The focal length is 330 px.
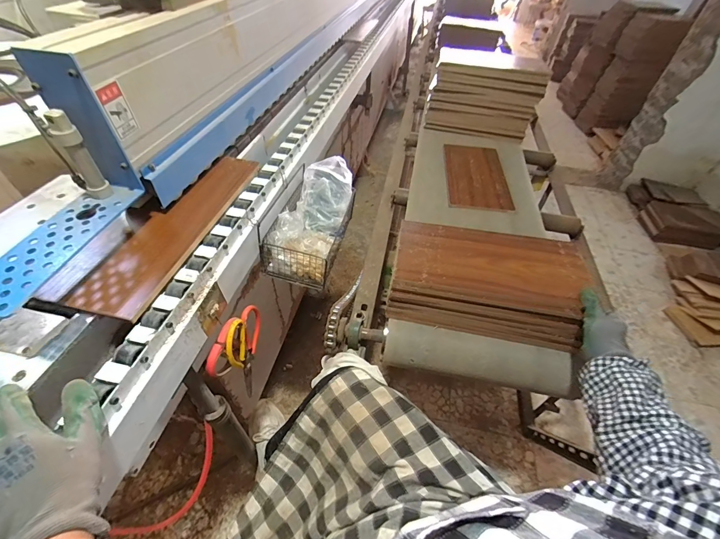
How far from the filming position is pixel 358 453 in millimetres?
488

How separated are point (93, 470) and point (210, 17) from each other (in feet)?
2.24

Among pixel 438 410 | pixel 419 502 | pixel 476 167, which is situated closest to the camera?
pixel 419 502

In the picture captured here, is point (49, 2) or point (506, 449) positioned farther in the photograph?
point (506, 449)

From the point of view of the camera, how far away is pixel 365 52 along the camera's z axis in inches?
54.10

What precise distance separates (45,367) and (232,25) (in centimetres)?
64.6

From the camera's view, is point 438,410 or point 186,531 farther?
point 438,410

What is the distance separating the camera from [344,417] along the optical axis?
51.7 centimetres

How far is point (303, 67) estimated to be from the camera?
103.9 cm

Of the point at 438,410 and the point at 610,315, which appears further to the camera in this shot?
the point at 438,410

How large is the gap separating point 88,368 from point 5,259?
161 mm

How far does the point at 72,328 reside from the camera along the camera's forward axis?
405 millimetres

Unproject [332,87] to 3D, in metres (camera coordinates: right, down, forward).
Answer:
(-0.085, -0.564, 1.015)

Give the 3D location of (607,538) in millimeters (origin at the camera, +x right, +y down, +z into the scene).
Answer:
(160, 174, 211)

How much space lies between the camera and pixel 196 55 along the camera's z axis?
1.813 ft

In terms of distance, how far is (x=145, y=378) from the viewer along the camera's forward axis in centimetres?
39.7

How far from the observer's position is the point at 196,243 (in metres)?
0.52

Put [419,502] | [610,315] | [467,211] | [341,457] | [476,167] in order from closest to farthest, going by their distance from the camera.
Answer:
[419,502]
[341,457]
[610,315]
[467,211]
[476,167]

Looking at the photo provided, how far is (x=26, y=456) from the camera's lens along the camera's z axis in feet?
0.91

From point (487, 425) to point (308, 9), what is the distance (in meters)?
1.56

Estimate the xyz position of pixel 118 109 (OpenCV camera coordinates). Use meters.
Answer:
(-0.316, -0.209, 0.428)

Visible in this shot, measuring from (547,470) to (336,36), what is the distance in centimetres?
184.9

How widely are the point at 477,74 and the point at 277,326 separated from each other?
117.6 centimetres
